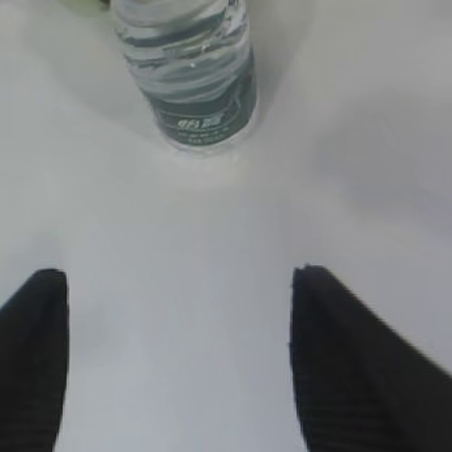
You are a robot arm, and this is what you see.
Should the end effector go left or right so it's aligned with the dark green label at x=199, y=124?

right

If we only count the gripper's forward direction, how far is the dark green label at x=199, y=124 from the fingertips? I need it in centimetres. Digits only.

20.3

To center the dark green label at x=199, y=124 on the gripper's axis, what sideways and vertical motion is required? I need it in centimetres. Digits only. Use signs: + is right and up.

1.3, -3.4

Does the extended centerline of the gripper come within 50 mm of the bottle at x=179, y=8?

Yes

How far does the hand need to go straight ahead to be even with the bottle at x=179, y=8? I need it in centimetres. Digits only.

15.3

